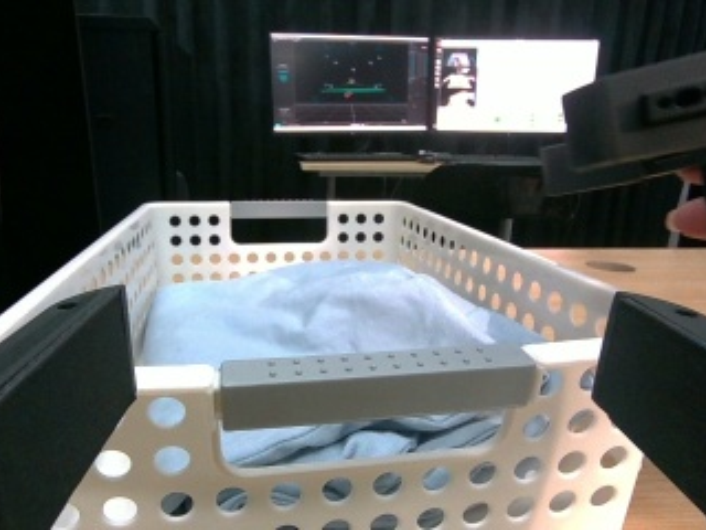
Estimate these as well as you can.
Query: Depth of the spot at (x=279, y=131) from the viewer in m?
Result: 1.81 m
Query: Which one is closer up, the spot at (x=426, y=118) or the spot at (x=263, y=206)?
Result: The spot at (x=263, y=206)
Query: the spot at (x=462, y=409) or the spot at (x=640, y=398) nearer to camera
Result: The spot at (x=640, y=398)
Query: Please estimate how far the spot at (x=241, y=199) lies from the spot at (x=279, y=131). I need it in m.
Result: 0.49 m
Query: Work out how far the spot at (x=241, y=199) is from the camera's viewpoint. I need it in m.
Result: 2.19 m
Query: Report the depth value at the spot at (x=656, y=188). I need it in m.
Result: 2.47 m
